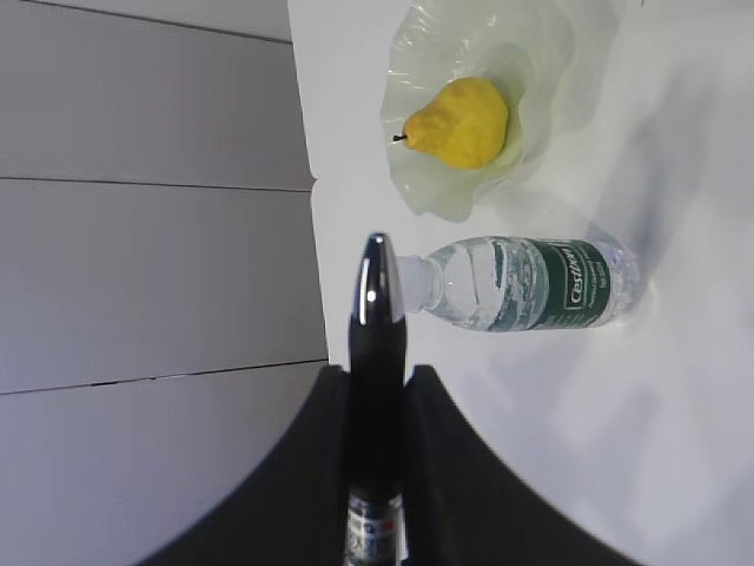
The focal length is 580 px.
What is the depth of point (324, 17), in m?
0.843
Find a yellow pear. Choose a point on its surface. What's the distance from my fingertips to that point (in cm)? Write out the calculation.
Where the fingertips would meet: pixel (374, 382), depth: about 12.1 cm
Yellow pear: pixel (460, 129), depth: about 47.1 cm
Ahead = object depth - fingertip depth = 47.1 - 12.1 = 35.0 cm
Right of the fingertips: about 6.7 cm
Down from the fingertips: about -13.3 cm
Distance = sqrt(ahead^2 + right^2 + down^2) = sqrt(35.0^2 + 6.7^2 + (-13.3)^2) = 38.0 cm
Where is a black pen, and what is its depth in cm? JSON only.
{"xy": [378, 318], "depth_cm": 10.8}
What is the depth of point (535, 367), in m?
0.478
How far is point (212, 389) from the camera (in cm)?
121.3
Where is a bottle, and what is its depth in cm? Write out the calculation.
Pixel: (493, 283)
Edges: (518, 238), (518, 330)
Span in the image = 330 - 238 = 92 px
True span: about 5.6 cm
Distance = focal length * true span / span in the image = 580 * 5.6 / 92 = 35.3 cm
